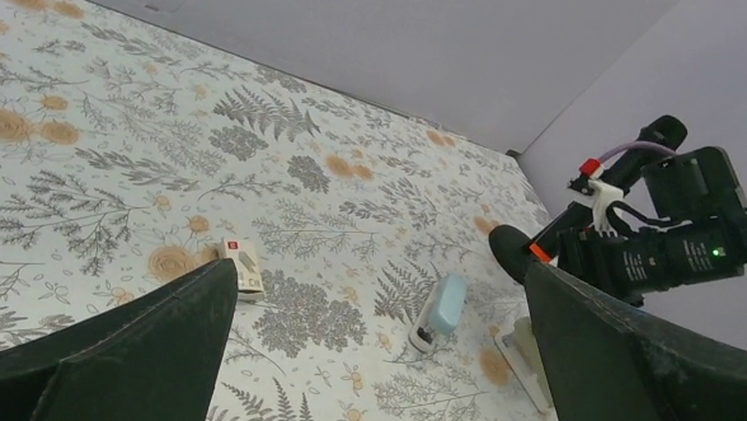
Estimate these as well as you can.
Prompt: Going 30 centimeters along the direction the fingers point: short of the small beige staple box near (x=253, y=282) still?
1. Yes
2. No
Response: 2

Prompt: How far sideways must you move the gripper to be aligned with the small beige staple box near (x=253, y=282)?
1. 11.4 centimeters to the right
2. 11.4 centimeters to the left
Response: 2

